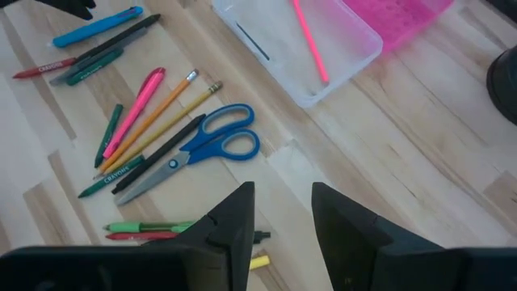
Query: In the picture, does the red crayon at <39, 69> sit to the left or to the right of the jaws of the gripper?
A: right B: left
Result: B
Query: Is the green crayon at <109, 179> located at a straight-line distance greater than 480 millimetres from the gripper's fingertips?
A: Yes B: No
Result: B
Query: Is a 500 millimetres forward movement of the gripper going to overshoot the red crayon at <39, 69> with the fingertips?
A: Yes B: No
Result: A
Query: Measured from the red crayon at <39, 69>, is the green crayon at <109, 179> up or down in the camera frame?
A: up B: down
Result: B
